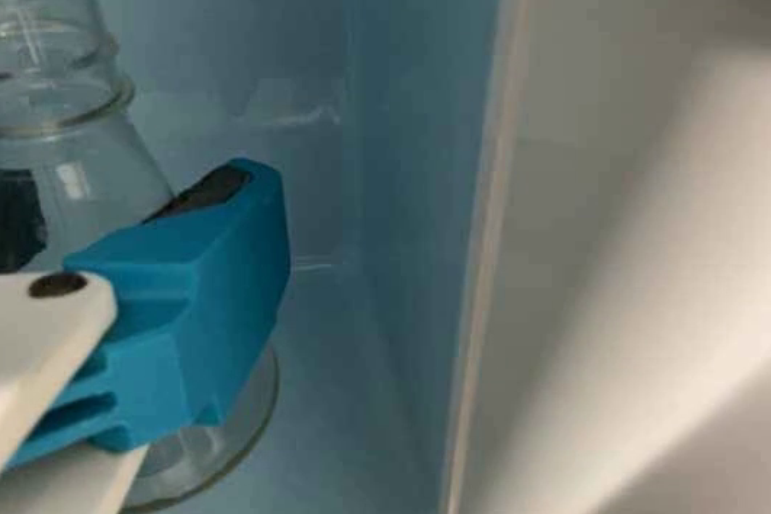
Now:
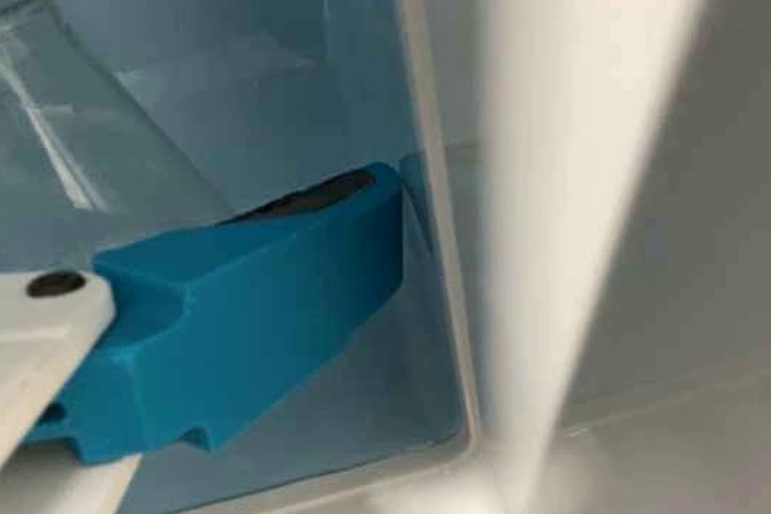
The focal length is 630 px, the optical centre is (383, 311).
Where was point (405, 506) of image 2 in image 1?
out of view
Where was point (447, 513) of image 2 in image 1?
out of view
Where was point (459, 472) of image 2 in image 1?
out of view
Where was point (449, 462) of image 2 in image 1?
out of view
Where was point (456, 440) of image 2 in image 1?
out of view
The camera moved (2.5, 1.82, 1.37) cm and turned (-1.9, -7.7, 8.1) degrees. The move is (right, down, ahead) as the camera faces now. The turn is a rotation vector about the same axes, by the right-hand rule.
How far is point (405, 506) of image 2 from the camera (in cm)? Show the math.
In image 1: out of view, so can't triangulate
Depth by eye ~ 15.8 cm
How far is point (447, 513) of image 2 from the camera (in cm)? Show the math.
In image 1: out of view, so can't triangulate
Depth by eye ~ 15.3 cm
